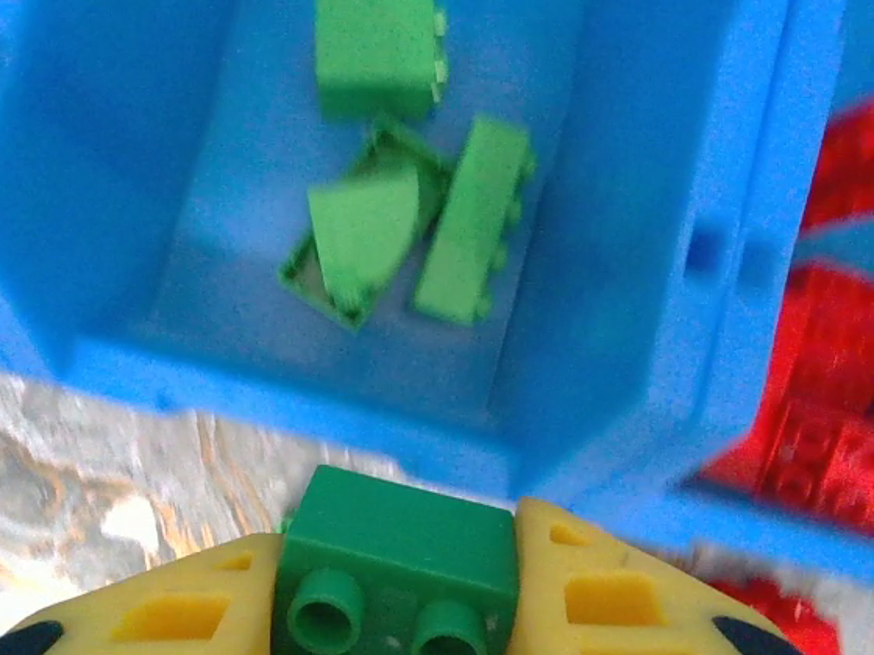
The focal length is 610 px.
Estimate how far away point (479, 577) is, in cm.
7.3
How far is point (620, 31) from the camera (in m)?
0.187
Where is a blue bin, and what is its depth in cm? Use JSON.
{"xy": [625, 181], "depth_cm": 15.1}
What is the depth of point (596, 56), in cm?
20.4
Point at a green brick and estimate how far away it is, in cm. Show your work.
Position in the image: (398, 548)
Edge pixels: (277, 580), (517, 580)
Size in the image = 517 - 277 = 240 px
Real size ≈ 2.9 cm
Distance from the camera = focal length · real size / size in the image = 610 · 2.9 / 240 = 7.4 cm
